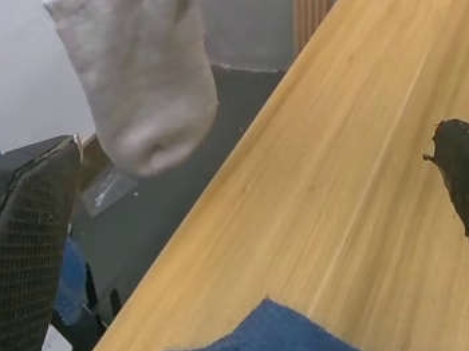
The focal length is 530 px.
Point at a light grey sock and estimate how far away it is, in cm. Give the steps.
Position in the image: (126, 15)
Opposite edges: (77, 70), (201, 20)
Size in the image = √((201 − 77)² + (70 − 20)²) = 134 px
Real size ≈ 7.0 cm
Distance = focal length × real size ÷ size in the image = 530 × 7.0 ÷ 134 = 27.7 cm
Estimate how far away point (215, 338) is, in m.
0.282
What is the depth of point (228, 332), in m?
0.282
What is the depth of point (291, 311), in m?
0.280
